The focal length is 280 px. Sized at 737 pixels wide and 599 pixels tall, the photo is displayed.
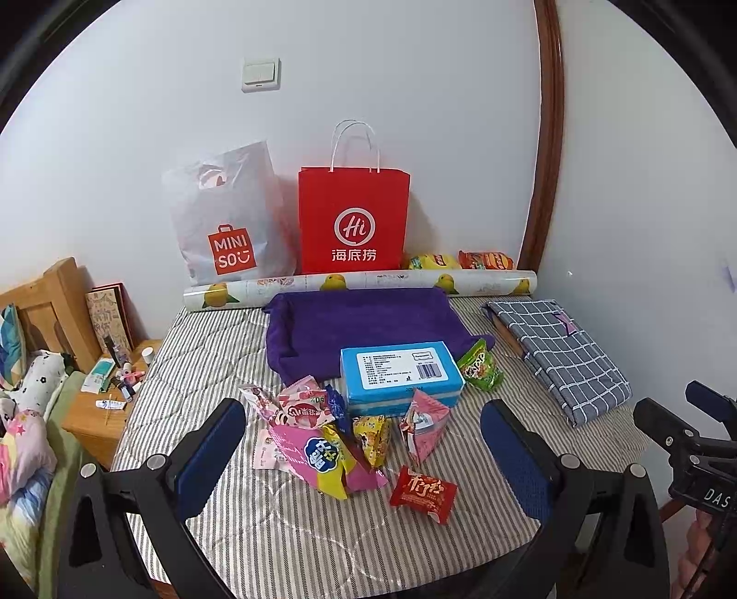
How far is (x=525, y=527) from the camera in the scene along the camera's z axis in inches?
8.90

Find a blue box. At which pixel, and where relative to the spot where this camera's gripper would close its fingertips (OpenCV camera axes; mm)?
(399, 376), offset (46, 37, 227)

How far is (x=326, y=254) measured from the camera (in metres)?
0.593

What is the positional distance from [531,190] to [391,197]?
20.38 inches

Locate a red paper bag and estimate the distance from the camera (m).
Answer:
(352,221), 0.557 m

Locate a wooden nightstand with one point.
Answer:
(92, 414)

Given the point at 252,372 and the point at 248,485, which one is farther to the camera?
the point at 252,372

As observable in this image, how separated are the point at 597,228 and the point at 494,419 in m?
0.767

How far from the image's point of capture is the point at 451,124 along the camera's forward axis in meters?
0.571

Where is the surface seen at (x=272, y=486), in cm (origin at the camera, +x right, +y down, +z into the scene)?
(-10.4, 19.0, 27.2)

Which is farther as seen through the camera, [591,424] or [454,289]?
[454,289]

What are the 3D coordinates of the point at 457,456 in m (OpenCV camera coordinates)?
(0.120, 0.175, 0.319)

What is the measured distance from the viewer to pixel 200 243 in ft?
1.635

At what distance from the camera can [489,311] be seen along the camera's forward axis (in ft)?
1.909

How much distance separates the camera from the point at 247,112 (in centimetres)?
47.5

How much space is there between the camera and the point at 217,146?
0.502 metres

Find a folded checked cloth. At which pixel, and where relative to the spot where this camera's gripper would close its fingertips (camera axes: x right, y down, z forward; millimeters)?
[561, 355], offset (386, 33, 321)

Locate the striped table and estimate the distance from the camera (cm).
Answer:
[286, 543], 21.7 cm

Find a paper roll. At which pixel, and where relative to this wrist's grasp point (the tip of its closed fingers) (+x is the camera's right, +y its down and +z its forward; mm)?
(359, 284), offset (-7, -109, 453)

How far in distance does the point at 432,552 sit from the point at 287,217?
0.693 metres

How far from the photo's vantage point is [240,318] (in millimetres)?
543

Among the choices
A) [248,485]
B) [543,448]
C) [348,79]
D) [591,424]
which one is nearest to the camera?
[543,448]

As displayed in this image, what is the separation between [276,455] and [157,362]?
0.316 meters
